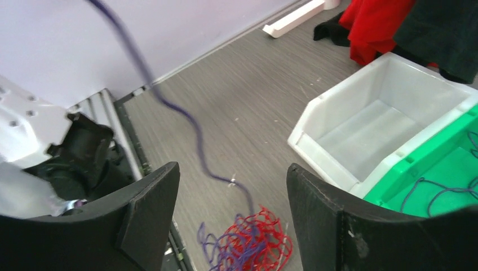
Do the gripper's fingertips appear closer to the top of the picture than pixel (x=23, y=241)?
yes

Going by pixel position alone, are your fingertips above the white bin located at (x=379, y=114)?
no

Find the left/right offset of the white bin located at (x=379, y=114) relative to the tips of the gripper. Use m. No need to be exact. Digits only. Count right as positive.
0.22

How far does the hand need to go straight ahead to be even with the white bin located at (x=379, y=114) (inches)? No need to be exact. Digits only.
7

